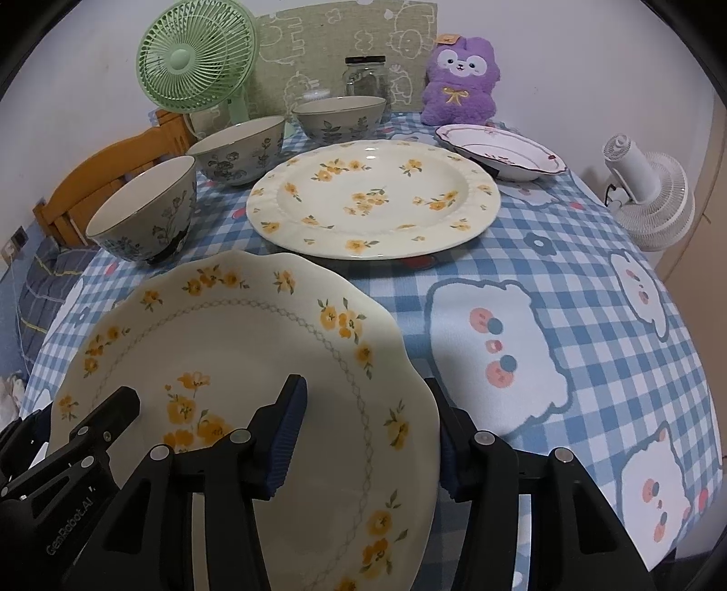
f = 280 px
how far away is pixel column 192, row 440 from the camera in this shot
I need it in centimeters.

Approximately 11.0 centimeters.

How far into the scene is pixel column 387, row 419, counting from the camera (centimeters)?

Approximately 9.8 centimeters.

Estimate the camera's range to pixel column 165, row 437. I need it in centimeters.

Approximately 11.0 centimeters.

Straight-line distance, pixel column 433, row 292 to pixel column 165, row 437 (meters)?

Approximately 0.176 meters.

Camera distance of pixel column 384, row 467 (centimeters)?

Approximately 8.8 centimeters.

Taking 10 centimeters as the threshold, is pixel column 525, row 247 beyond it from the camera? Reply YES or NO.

YES.

